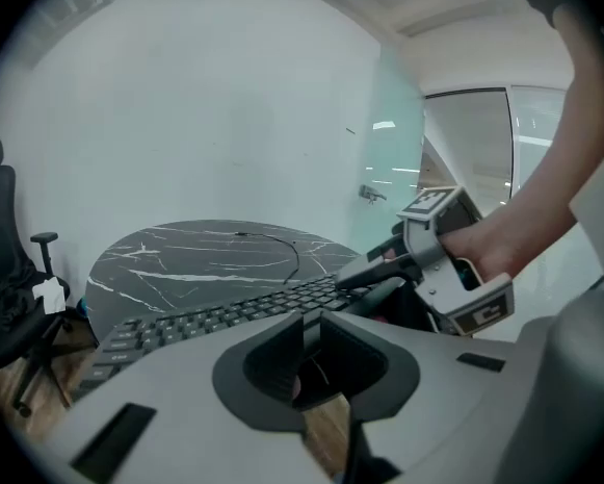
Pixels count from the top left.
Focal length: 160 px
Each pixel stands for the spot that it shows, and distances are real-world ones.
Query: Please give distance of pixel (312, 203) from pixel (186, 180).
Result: Looks like 0.687 m.
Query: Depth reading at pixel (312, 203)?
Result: I'd say 0.940 m.
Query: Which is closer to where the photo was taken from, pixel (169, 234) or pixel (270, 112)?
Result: That's pixel (169, 234).
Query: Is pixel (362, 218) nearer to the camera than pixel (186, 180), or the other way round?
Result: Pixel (186, 180) is nearer.
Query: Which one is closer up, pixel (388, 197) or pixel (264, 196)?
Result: pixel (264, 196)
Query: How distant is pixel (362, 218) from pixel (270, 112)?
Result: My estimate is 0.918 m.
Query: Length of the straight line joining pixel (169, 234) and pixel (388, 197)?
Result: My estimate is 1.418 m.
